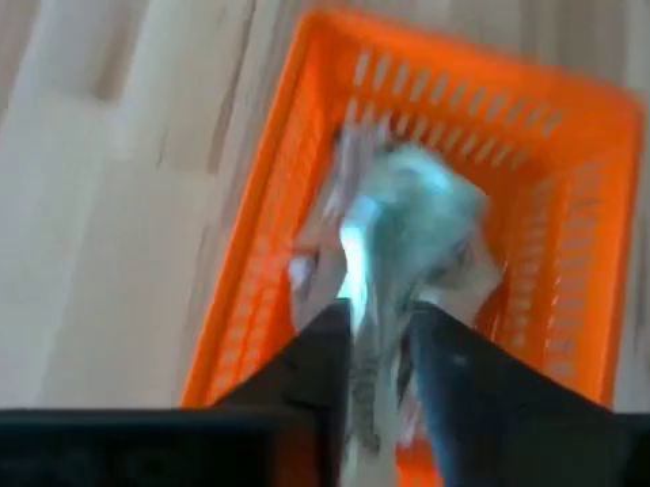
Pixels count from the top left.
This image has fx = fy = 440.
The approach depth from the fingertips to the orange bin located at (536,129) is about 70mm.
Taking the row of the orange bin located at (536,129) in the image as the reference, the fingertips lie below it.
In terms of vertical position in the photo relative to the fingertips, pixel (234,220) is further up.
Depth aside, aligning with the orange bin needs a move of 59mm to the right and 42mm up.
